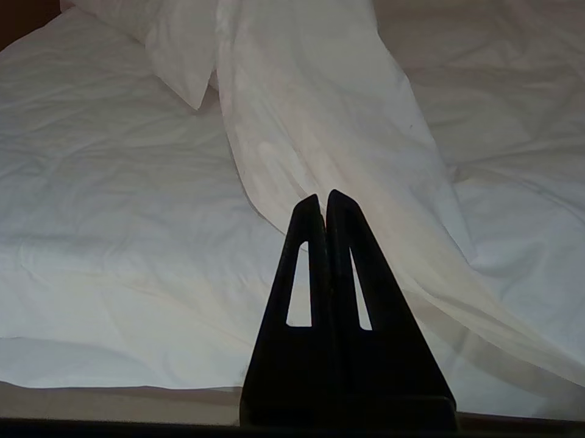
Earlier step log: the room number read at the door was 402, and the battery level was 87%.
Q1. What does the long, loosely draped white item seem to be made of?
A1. Fabric

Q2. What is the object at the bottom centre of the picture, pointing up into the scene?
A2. A robot gripper

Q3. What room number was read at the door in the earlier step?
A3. The room number read at the door was 402.

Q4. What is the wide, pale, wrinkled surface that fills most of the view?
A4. It looks like a bed covered with white sheets.

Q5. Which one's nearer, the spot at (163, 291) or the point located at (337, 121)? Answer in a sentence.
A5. For the spot at (163, 291) versus the point located at (337, 121), closer to the camera is the point located at (337, 121).

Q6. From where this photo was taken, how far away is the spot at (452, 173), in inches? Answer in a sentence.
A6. The estimated depth of the spot at (452, 173) from the camera is 13.0 in.

